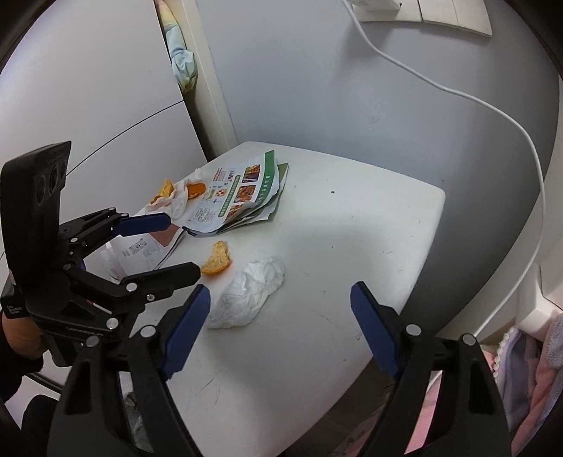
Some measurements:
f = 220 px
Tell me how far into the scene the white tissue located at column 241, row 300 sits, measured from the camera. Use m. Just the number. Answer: 0.151
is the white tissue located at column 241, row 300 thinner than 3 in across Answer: yes
